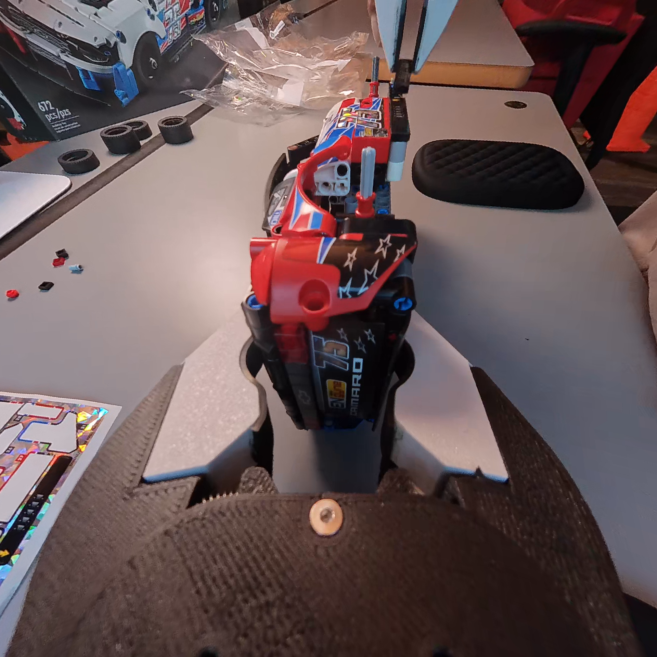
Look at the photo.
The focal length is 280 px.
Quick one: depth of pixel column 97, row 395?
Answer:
Somewhere near 7.3 in.
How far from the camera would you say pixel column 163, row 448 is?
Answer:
About 2.6 in from the camera.
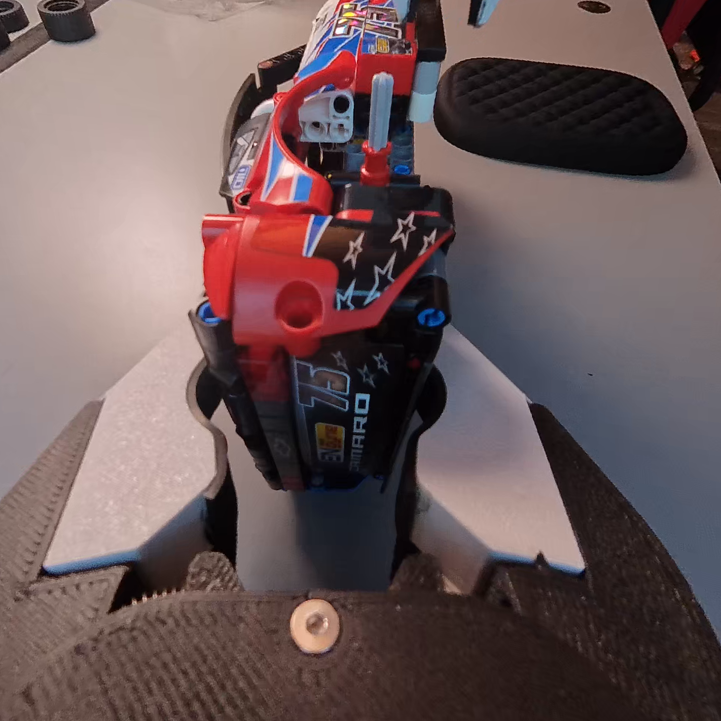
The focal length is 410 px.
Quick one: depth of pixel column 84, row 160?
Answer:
Somewhere near 10.5 in.
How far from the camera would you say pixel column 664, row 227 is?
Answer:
About 11.4 in from the camera.
